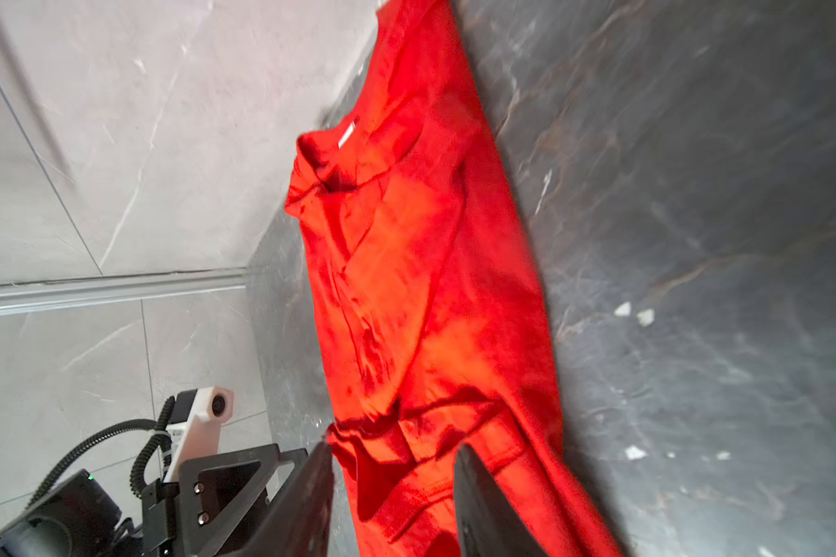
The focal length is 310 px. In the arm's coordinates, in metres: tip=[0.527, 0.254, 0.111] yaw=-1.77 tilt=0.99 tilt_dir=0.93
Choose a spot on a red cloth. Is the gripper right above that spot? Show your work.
Red cloth: pixel (429, 312)
Where the gripper would land: (543, 381)
Offset right in the picture ≈ -0.065 m
Offset up in the picture ≈ 0.022 m
Picture right, in the arm's axes = (cos(yaw), sin(yaw)) = (cos(-1.77), sin(-1.77)) = (-0.198, -0.980)
Picture up, in the arm's axes = (-sin(yaw), cos(yaw)) = (0.980, -0.198)
Move = offset right × picture right + offset up × picture up = -0.065 × (-0.198, -0.980) + 0.022 × (0.980, -0.198) = (0.034, 0.059) m
Goal = tip + move = (0.527, 0.254) + (0.034, 0.059) = (0.561, 0.313) m
Length of the move = √(0.034² + 0.059²) = 0.068 m
Lined up (within 0.02 m)? 0.068 ≥ 0.02, so no
